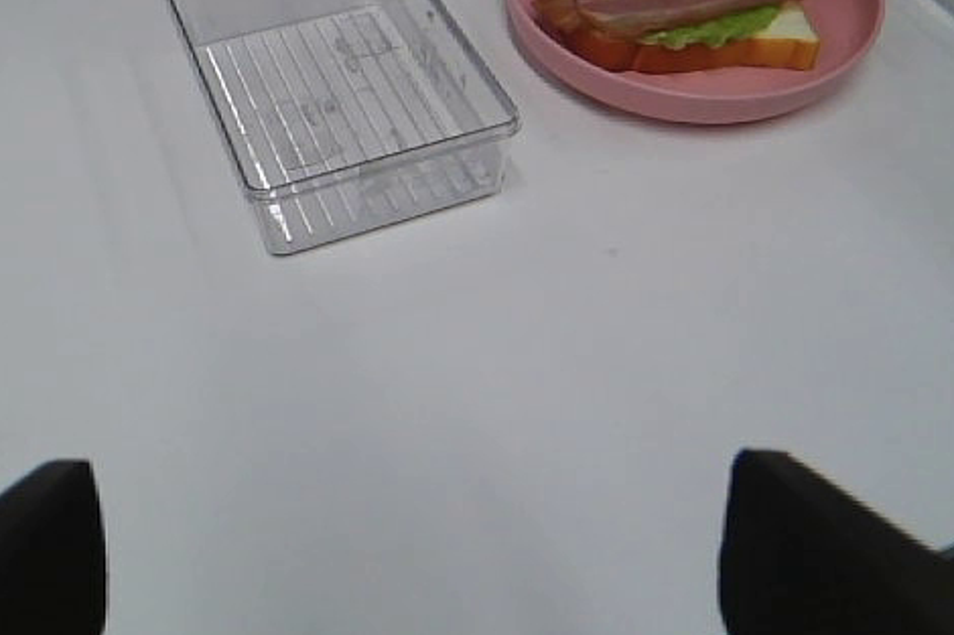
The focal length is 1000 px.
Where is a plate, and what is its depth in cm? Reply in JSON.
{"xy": [735, 94], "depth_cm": 54.1}
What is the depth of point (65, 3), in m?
0.61
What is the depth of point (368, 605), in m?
0.36
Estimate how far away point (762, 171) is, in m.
0.51
